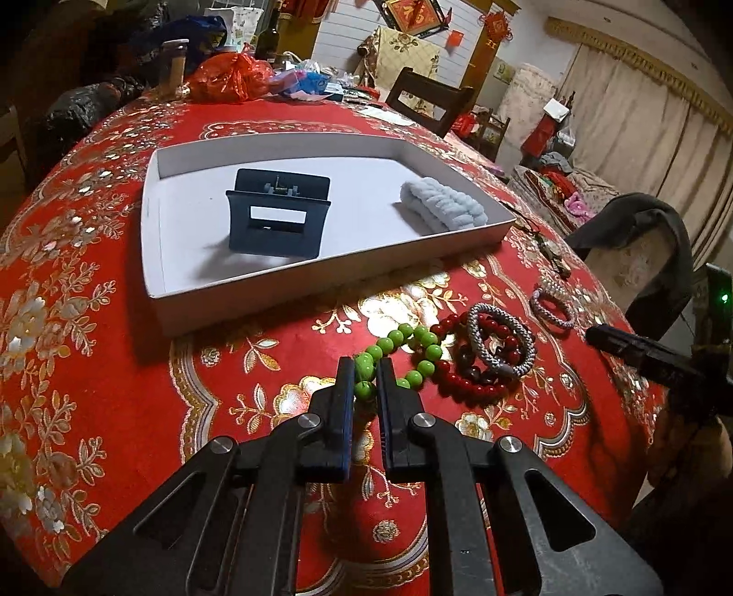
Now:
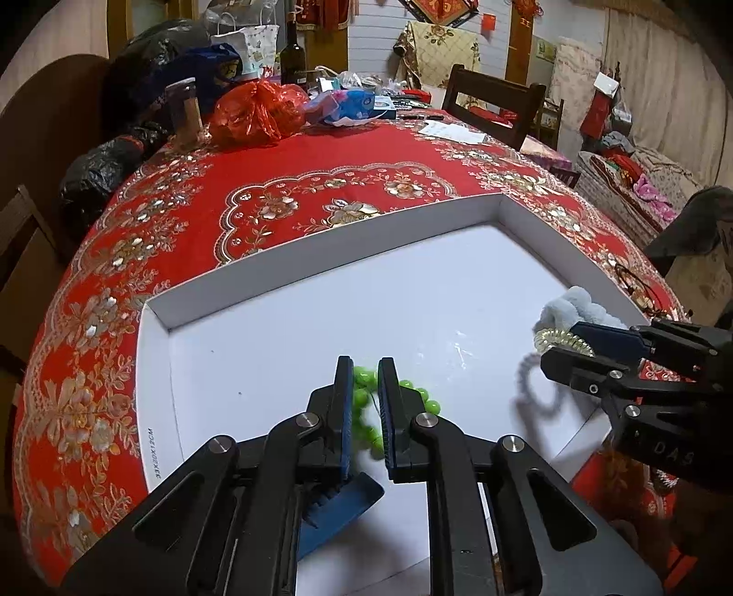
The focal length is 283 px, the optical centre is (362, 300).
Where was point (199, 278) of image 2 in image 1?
[196, 142]
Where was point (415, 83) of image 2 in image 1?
[369, 83]
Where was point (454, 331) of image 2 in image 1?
[354, 191]
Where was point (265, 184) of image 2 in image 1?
[233, 122]
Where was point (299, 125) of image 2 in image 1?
[263, 93]
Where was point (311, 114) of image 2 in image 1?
[274, 86]
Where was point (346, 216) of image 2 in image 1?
hidden
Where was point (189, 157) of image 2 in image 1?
[167, 104]
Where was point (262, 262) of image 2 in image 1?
[238, 141]
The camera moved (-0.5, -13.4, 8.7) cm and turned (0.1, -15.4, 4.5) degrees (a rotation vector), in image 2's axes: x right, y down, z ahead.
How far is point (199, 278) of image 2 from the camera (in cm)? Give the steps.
Same point in image 1: (196, 142)
Lens distortion: too large to triangulate
Depth ~ 17.0 cm
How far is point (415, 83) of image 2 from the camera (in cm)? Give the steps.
Same point in image 1: (369, 83)
Lens distortion: too large to triangulate
Depth ~ 201.6 cm
